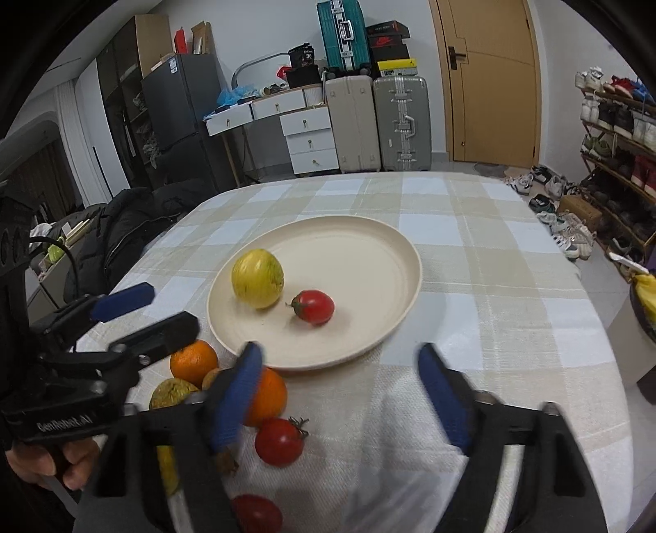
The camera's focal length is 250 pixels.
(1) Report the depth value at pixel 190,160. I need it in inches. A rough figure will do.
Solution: around 76 in
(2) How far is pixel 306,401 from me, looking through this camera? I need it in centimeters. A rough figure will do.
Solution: around 17 cm
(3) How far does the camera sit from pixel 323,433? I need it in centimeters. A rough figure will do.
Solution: around 15 cm
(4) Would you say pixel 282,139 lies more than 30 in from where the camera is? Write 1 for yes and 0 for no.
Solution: 1
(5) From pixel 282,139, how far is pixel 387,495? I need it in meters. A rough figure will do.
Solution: around 2.59 m
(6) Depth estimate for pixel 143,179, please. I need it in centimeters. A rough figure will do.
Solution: around 216 cm
